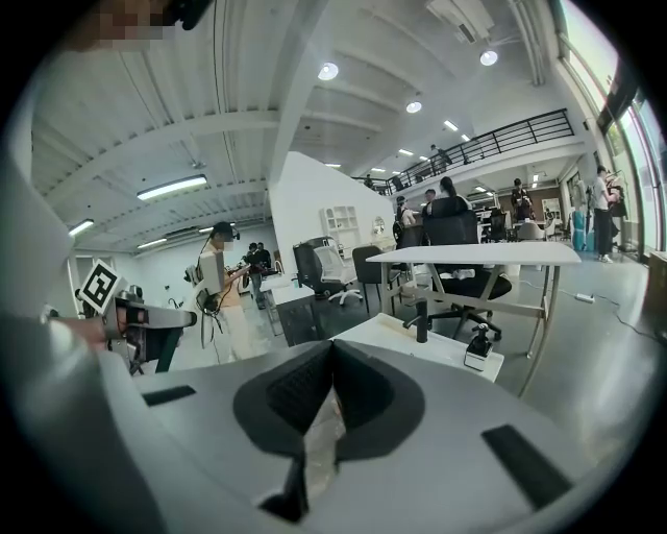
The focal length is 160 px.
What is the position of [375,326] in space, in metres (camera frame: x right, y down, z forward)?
(0.205, 0.302, 0.718)

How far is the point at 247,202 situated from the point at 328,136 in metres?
4.647

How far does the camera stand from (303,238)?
3.624m

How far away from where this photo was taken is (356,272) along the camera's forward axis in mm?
1725

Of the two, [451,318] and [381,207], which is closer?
[451,318]

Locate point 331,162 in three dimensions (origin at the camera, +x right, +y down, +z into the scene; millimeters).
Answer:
(-73, -5250, 7210)

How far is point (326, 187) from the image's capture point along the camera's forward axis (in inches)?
155.02

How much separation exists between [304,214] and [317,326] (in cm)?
283.5

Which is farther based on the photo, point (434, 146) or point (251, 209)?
point (434, 146)

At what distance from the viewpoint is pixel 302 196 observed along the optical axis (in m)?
3.607

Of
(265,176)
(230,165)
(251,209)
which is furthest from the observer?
(251,209)

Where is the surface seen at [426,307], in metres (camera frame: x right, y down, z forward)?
(0.336, 0.153, 0.506)

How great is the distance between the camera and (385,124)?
17.454 ft

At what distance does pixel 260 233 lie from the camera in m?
5.008

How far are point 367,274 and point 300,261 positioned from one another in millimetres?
1498

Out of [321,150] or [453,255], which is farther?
[321,150]

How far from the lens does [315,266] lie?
261.0cm

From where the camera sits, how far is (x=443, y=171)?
460.1cm

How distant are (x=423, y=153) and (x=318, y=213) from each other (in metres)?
6.600

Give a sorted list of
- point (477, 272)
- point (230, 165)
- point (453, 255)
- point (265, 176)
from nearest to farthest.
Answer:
point (453, 255) < point (477, 272) < point (230, 165) < point (265, 176)

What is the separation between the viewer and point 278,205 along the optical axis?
280.9 centimetres

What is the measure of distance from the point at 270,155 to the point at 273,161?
0.348ft

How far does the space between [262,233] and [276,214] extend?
2.604 m
